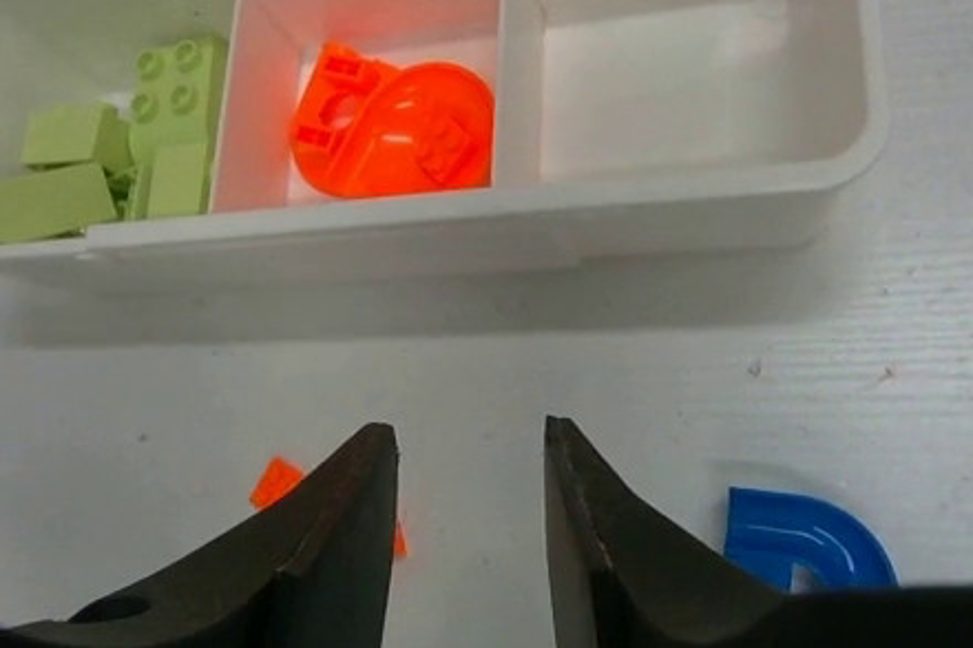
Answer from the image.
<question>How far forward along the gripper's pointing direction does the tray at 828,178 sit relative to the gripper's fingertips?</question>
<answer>2.1 in</answer>
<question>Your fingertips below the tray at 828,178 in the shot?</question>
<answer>yes</answer>
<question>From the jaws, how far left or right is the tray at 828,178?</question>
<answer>2.8 in to the right</answer>
